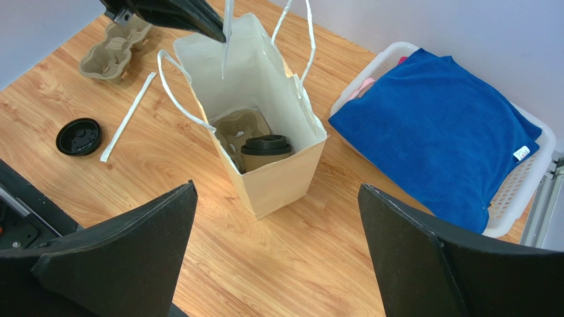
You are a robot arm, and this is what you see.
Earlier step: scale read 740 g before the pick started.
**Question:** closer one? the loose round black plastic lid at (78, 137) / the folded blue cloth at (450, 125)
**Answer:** folded blue cloth

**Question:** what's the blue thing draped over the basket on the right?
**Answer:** a blue cloth

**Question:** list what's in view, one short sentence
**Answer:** A white paper bag with a black-lidded cup inside, a loose black lid, a cardboard-like carrier, a thin white stick, a blue cloth on a white basket, and black gripper parts on a wood surface.

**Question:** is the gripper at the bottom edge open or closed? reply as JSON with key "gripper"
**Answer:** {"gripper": "open"}

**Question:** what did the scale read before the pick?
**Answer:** 740 g

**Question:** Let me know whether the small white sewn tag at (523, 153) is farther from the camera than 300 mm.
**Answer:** yes

